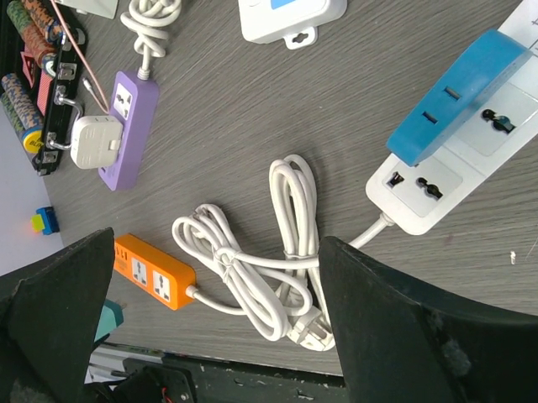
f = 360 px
If a robot asked for the leftmost of the white power strip seen at (535, 96) and the purple power strip seen at (134, 101) picked the white power strip seen at (535, 96), did it make a mistake?
Answer:
Yes.
Looking at this photo, which side of the white power strip seen at (535, 96) holds the purple power strip seen at (134, 101), right or left?
Answer:
Left.
If both were identical tools, which would look smaller to this wrist camera, the white power strip seen at (535, 96) or the purple power strip seen at (134, 101)?
Answer:
The purple power strip.
If the camera were focused on the purple power strip seen at (134, 101), would switching to the white power strip seen at (535, 96) mean focusing farther away?
Answer:
No.
